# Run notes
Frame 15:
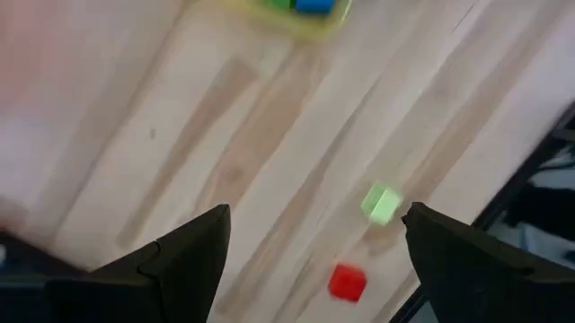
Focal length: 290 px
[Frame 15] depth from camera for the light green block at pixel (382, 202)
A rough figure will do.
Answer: approx. 11 inches
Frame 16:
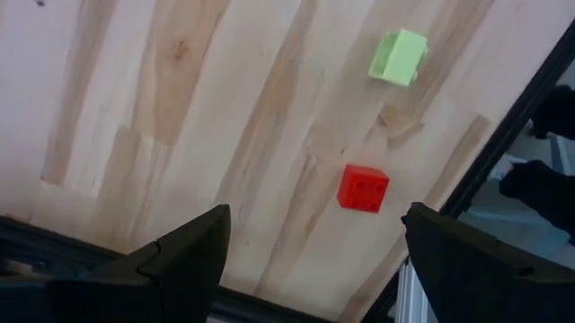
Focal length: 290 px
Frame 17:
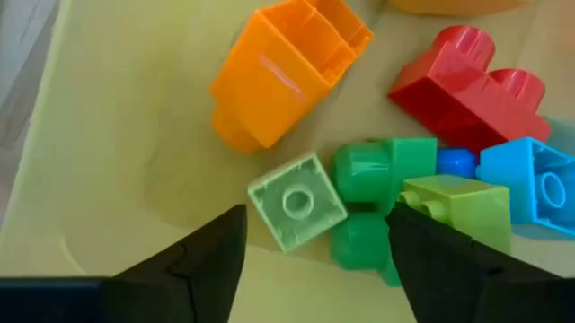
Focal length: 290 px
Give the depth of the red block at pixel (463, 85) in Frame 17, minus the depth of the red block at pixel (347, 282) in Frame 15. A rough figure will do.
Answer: -8 inches
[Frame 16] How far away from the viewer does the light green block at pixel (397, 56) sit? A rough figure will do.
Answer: approx. 7 inches
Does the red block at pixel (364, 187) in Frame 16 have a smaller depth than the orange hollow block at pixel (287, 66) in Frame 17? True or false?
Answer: false
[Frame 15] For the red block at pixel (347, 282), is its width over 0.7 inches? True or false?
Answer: true
